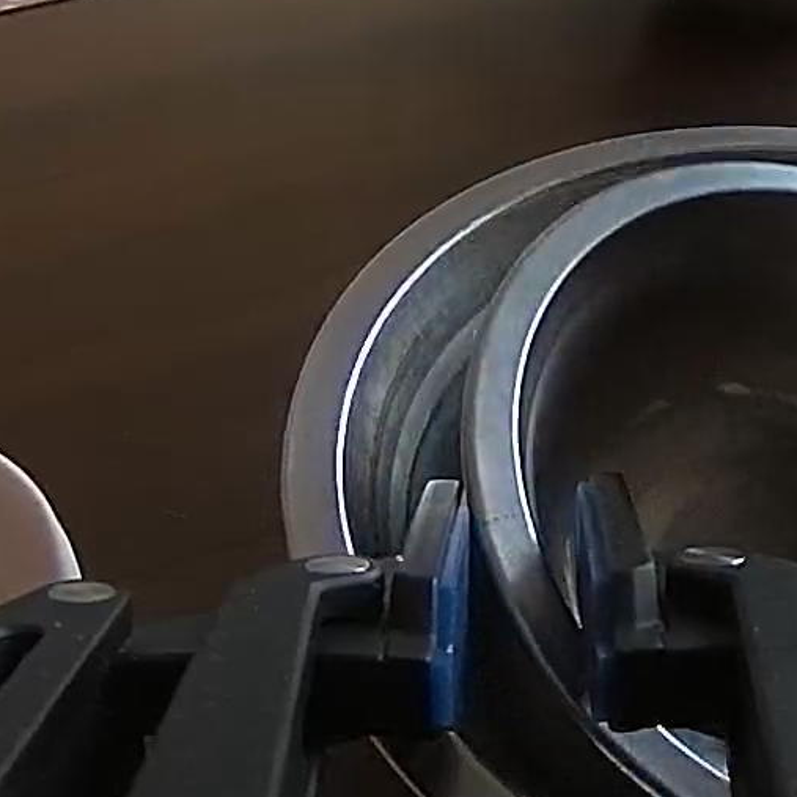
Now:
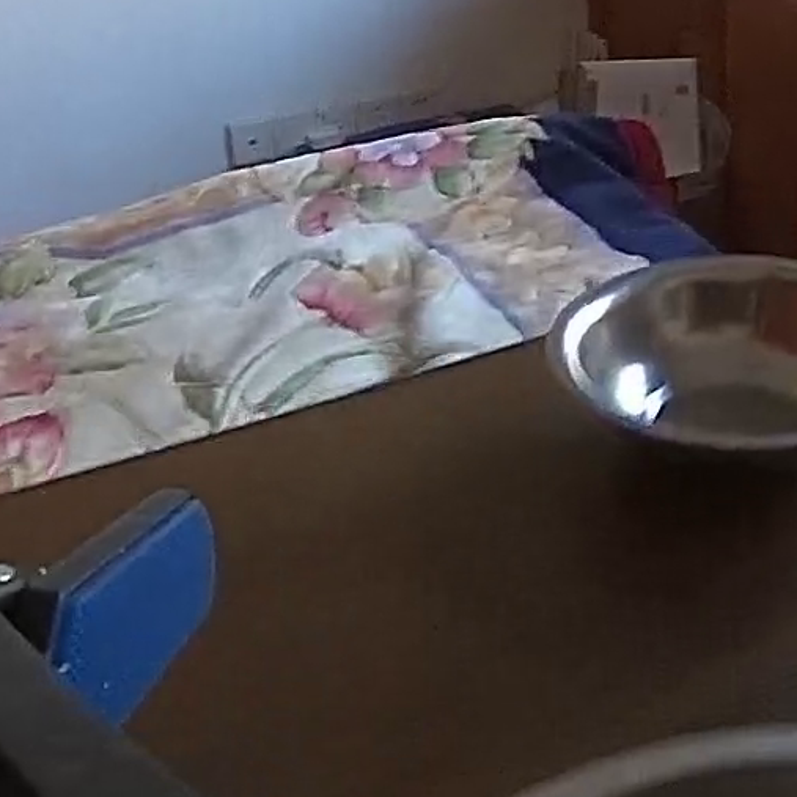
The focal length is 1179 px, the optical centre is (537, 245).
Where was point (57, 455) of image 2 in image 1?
hidden
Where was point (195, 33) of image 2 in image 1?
out of view
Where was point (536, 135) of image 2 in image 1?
out of view
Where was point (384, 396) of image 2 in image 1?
out of view
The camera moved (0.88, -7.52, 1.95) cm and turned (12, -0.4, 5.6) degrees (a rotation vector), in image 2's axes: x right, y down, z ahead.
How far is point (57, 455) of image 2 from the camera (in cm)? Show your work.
Match in image 1: hidden, so can't triangulate
Depth by eye ≈ 88.1 cm
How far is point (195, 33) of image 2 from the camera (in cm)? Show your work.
Match in image 1: out of view, so can't triangulate
Depth by eye ≈ 195.8 cm
